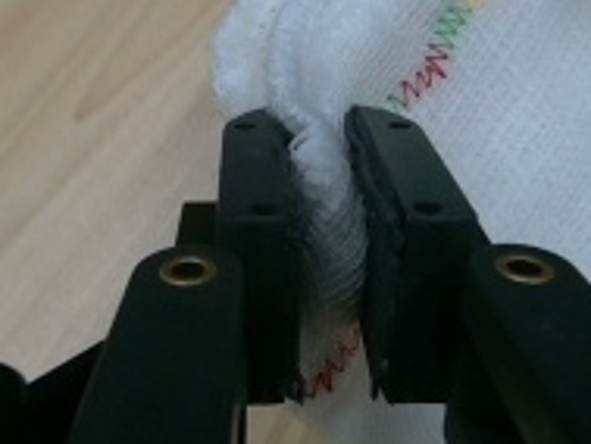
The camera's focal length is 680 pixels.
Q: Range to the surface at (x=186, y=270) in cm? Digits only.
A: 7.3
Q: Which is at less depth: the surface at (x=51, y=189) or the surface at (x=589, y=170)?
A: surface at (x=589, y=170)
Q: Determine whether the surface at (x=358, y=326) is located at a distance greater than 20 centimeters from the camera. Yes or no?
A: No.
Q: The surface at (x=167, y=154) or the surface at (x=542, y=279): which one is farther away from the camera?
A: surface at (x=167, y=154)
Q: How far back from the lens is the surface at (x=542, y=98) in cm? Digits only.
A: 11.6
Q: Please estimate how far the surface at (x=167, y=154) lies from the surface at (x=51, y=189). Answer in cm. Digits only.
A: 3.0
